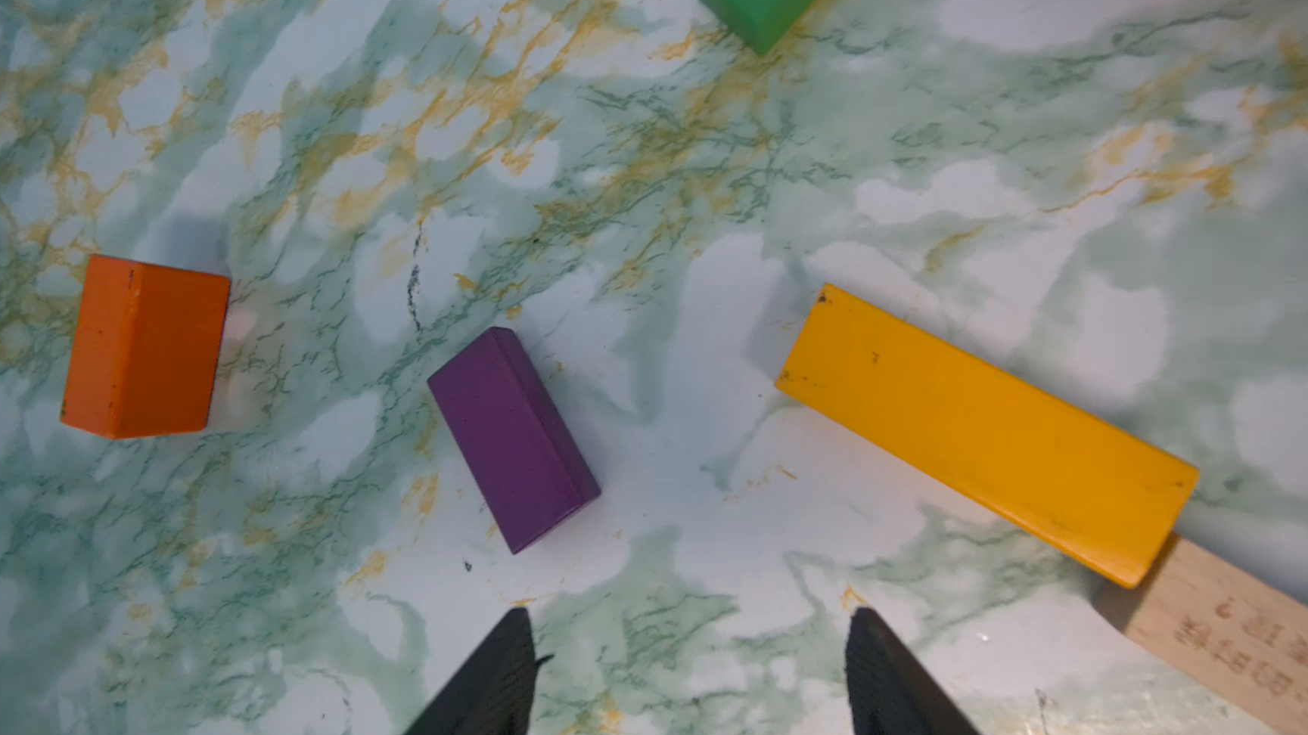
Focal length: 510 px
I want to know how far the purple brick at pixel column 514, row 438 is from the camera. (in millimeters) ~155 millimeters.
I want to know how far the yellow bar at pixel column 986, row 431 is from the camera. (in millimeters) ~122 millimeters.
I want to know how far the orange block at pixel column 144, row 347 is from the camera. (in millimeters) ~183 millimeters.
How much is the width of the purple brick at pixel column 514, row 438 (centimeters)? ~3.2 centimeters.
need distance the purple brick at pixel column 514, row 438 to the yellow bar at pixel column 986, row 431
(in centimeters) ~12.8 centimeters.
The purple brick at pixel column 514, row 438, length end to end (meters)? ~0.059 meters.
